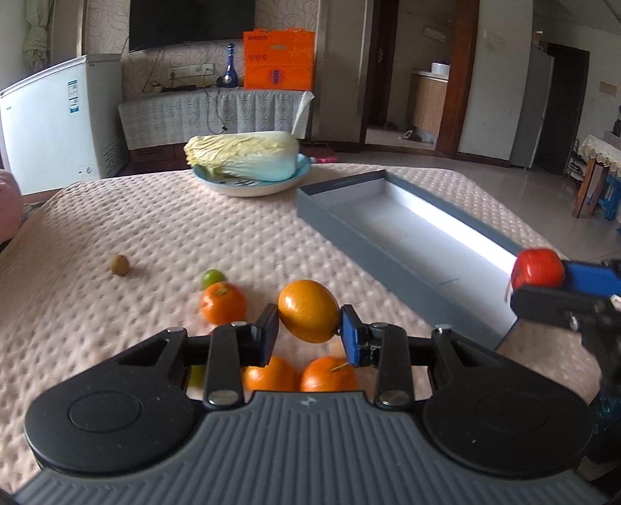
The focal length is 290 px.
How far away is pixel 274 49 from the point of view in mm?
1383

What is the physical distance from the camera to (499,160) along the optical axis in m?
2.554

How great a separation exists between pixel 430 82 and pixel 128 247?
3.391 metres

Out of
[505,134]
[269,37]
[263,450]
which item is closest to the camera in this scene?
[263,450]

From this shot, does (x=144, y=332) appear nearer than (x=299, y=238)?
Yes

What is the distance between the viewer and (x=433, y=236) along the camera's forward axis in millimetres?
372

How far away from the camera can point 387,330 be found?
101mm

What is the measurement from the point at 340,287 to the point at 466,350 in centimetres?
20.8

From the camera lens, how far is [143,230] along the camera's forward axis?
34.9 centimetres

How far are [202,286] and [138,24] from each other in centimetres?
218.7

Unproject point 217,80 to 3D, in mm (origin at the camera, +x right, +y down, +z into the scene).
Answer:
(-637, -1125, 1705)

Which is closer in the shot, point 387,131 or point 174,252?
point 174,252

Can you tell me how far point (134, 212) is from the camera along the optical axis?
1.262 feet

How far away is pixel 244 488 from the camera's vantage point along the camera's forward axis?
0.035 m

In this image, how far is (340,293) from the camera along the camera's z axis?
282mm

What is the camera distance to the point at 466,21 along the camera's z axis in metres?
1.704

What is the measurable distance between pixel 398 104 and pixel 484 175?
5.159ft

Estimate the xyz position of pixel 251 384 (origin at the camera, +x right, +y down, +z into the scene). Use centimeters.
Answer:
(-3.9, 9.6, 17.7)

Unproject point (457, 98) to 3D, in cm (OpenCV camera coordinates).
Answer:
(135.8, -133.6, 217.1)

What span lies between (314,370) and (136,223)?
32.9cm

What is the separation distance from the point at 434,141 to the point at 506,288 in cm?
303.2

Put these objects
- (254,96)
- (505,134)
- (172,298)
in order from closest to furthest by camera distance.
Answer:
(172,298) < (254,96) < (505,134)

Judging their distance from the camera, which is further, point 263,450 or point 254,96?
point 254,96
